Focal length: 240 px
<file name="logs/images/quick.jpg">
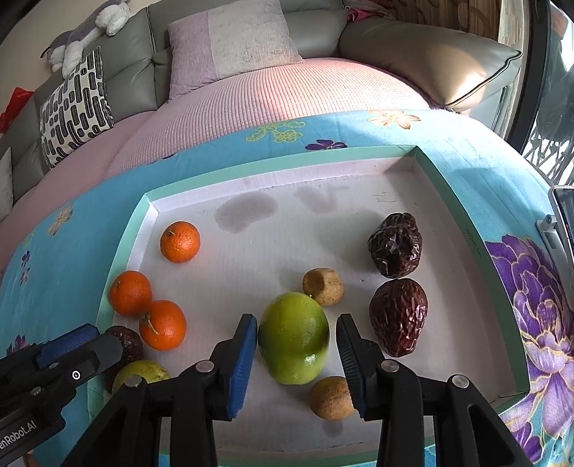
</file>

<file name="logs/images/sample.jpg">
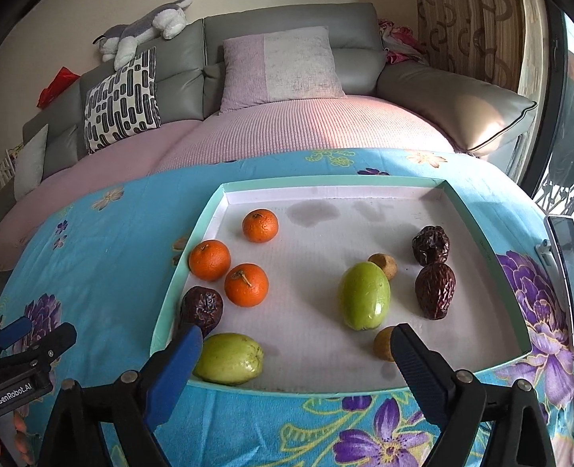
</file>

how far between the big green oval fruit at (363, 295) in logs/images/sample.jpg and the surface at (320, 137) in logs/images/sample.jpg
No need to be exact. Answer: 40 centimetres
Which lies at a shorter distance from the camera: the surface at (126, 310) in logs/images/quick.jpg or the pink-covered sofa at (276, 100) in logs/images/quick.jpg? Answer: the surface at (126, 310) in logs/images/quick.jpg
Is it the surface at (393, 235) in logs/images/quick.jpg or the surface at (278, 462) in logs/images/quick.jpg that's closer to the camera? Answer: the surface at (278, 462) in logs/images/quick.jpg
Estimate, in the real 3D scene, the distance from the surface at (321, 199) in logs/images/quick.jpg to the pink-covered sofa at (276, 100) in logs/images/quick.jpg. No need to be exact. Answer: 29 centimetres
